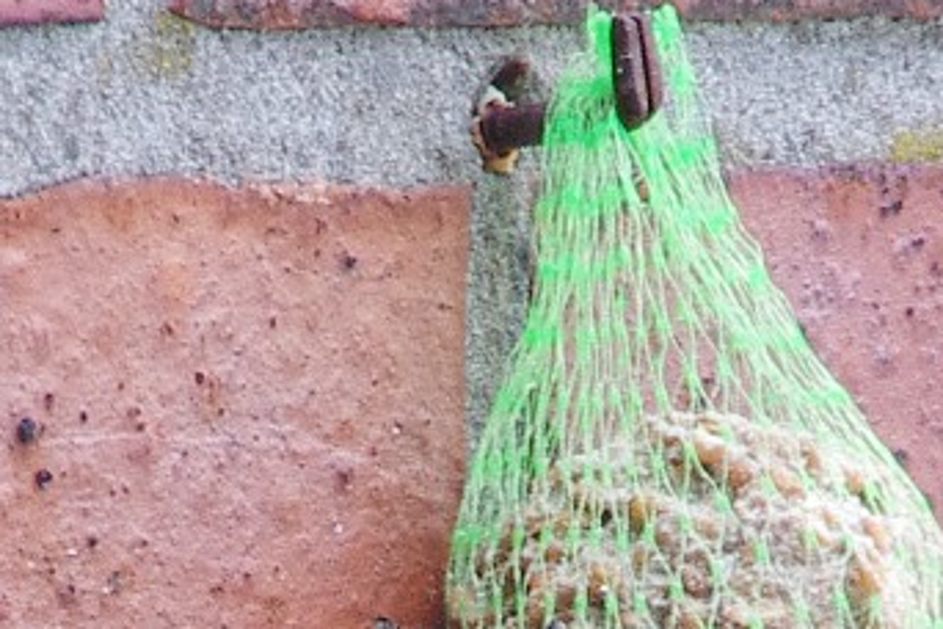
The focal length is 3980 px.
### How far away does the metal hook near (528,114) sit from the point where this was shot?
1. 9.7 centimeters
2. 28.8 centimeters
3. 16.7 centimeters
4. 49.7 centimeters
4

